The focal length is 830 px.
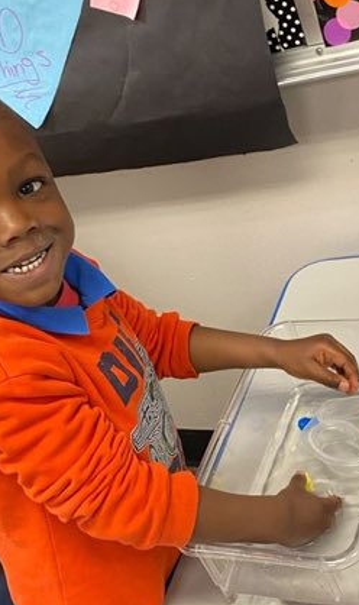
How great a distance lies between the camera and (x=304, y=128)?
4.57 feet

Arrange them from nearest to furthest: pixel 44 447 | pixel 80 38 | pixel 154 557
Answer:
1. pixel 44 447
2. pixel 154 557
3. pixel 80 38

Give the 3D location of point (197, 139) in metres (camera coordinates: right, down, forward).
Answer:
(0.03, -0.27, 1.38)

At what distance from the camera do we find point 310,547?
35.0 inches

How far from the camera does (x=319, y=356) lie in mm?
1067

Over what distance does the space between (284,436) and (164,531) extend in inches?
10.7

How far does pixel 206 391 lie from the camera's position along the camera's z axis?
1866 mm

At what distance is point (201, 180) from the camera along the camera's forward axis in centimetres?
153

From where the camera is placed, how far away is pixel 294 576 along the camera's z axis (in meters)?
0.90

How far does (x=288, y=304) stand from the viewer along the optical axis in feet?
4.41

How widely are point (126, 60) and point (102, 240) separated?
1.59 ft

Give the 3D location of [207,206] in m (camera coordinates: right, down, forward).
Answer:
(0.05, -0.18, 1.57)

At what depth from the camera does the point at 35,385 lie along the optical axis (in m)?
0.80

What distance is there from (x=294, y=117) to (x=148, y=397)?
1.98 ft

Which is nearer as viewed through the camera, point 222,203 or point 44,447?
point 44,447

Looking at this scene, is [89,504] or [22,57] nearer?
[89,504]

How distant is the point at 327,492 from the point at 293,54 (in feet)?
2.25

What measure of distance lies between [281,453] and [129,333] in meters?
0.24

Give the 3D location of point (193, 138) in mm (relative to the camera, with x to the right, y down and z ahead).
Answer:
(23, -274, 1373)

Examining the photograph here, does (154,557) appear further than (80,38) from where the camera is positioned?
No

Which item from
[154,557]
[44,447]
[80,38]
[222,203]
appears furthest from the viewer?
[222,203]

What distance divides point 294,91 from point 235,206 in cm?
27

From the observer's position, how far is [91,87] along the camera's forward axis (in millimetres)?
1341
